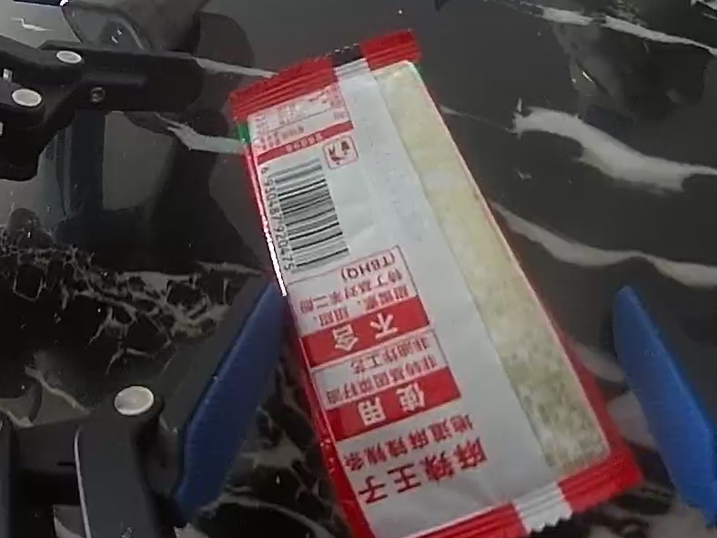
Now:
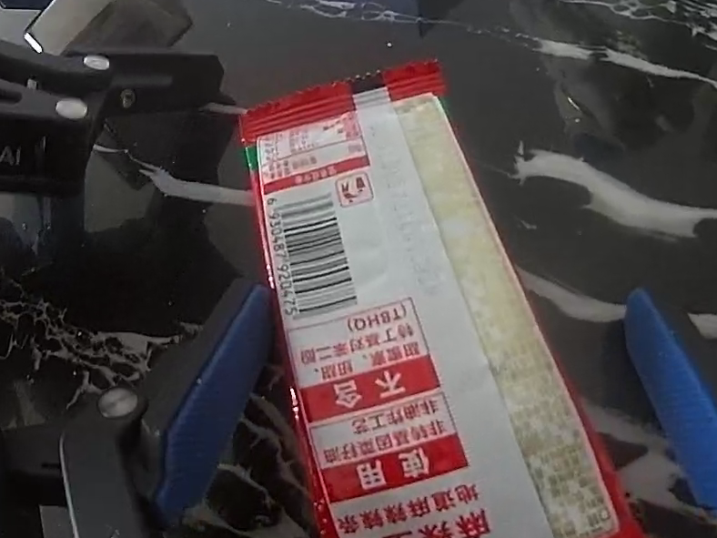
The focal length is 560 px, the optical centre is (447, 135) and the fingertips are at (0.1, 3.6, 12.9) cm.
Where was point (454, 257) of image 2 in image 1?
[436, 205]
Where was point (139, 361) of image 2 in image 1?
[159, 297]
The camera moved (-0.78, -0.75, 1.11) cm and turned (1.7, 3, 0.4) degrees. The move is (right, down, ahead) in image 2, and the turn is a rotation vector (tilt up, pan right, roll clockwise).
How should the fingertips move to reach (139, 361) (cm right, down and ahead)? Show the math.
In image 1: (159, 297)
Lens distortion: too large to triangulate
Depth ≈ 11.3 cm
Right of the camera ≈ -7.5 cm
Down from the camera ≈ 5.5 cm
From the fingertips = (right, down, depth) - fingertips = (-7.5, 5.5, 11.3) - (0.1, 3.6, 12.9) = (-7.6, 1.9, -1.6) cm
Is that point where the fingertips would close? no
